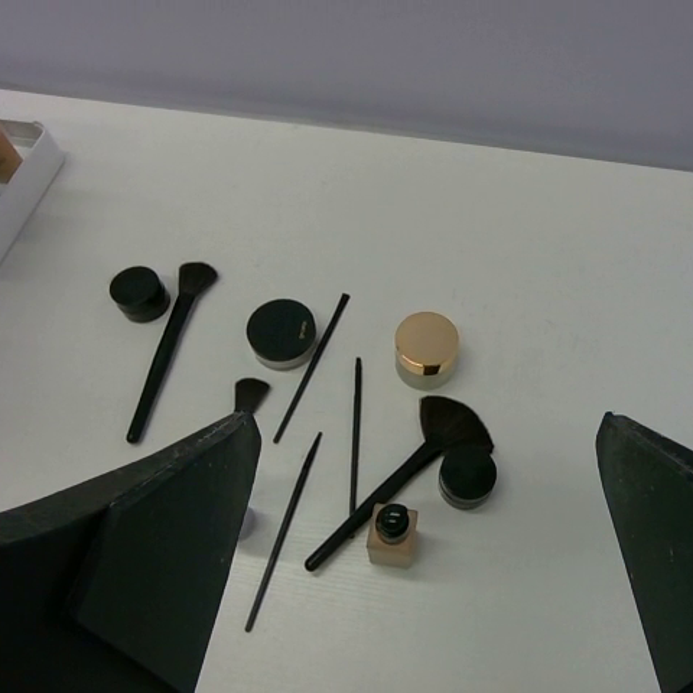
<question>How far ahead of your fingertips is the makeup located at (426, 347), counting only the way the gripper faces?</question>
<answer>9.3 inches.</answer>
